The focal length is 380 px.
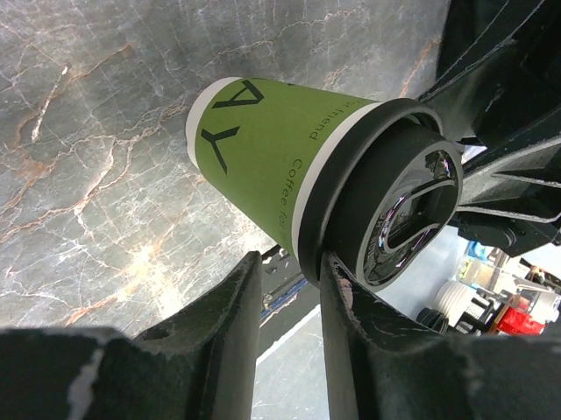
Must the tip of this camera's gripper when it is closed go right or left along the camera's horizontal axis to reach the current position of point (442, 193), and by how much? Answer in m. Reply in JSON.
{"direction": "right", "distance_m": 0.067}

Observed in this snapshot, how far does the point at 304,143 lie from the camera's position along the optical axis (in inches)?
5.56

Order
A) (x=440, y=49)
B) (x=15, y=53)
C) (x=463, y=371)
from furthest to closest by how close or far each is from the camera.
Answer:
(x=440, y=49) → (x=15, y=53) → (x=463, y=371)

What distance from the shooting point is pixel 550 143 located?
16.3 centimetres

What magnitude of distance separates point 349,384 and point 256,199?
0.10 m

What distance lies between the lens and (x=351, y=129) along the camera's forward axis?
0.431 ft

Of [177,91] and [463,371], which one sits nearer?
[463,371]

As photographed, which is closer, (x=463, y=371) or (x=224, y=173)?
(x=463, y=371)

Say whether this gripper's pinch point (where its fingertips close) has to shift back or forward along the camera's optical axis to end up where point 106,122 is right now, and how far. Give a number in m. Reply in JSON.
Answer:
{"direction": "forward", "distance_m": 0.025}

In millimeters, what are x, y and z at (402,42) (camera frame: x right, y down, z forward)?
(101, -139, 310)

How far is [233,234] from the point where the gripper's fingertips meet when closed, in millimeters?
126

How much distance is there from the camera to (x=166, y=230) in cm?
22.7

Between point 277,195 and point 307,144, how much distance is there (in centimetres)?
2.3

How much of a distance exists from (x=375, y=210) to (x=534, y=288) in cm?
79.3

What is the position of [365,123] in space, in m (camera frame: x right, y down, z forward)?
(0.030, -0.030, 0.130)

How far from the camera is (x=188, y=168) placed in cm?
21.8

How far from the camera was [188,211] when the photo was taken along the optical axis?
23.2cm

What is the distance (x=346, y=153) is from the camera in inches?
5.01

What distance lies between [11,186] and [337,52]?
20.6 cm

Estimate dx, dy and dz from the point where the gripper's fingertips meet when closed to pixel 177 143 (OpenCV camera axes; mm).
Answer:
(-58, -55, 56)

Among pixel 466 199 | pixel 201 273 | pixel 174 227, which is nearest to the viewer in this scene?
pixel 466 199

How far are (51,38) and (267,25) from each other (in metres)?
0.11

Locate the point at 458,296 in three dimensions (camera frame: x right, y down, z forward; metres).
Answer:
(0.381, 0.184, 0.792)

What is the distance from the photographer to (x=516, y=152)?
0.17 meters

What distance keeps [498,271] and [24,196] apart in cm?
89.9

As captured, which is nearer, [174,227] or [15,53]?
[15,53]

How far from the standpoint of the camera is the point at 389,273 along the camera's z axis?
0.16 metres
